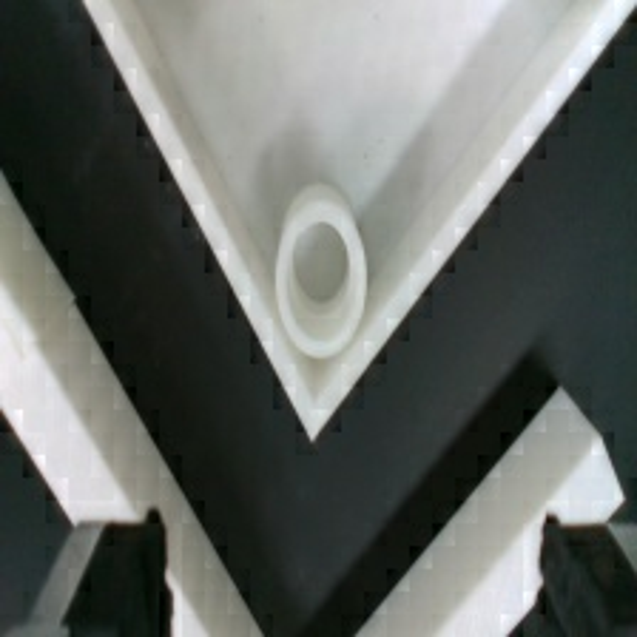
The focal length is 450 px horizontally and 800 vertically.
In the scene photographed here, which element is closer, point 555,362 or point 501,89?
point 501,89

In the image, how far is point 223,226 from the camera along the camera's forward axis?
15.3 centimetres

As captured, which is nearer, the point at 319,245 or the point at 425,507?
the point at 319,245

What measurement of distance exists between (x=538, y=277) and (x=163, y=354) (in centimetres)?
16.1

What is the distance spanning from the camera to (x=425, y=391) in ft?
0.654

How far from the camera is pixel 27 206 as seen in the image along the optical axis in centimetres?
17.8

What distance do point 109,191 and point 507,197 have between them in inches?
6.35

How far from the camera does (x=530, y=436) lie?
0.199 m

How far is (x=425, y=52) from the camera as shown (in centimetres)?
17.5

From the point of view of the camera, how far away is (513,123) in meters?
0.159

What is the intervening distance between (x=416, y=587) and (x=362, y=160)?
110mm

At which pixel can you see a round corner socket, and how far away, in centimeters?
[319, 268], 18.7 centimeters

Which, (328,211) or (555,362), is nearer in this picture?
(328,211)

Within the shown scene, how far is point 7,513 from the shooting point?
0.667 feet

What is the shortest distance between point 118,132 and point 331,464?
0.118m

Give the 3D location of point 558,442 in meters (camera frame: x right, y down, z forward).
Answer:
(0.098, 0.030, 0.187)

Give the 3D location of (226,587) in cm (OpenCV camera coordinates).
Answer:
(-4.3, 6.8, 20.0)

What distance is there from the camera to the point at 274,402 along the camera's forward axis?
19.7 cm
